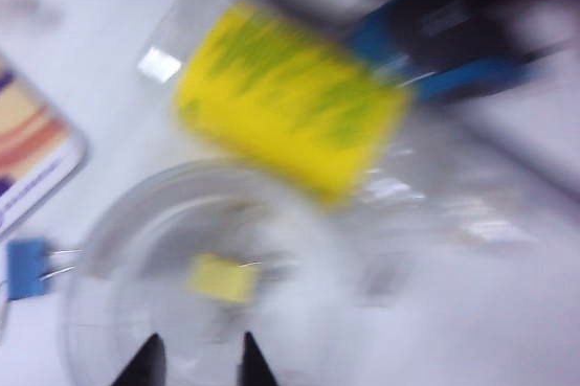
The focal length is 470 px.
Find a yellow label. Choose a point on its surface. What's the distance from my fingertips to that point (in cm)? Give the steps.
Where the fingertips would meet: pixel (206, 339), depth ≈ 9.6 cm
Yellow label: pixel (269, 88), depth ≈ 18.5 cm
Ahead = object depth - fingertip depth = 18.5 - 9.6 = 8.9 cm
Right of the fingertips ≈ 1.6 cm
Down from the fingertips ≈ -6.3 cm
Distance = √(ahead² + right² + down²) = √(8.9² + 1.6² + (-6.3)²) = 11.0 cm
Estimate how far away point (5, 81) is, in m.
0.240
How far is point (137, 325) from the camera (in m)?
0.212
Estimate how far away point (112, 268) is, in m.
0.220
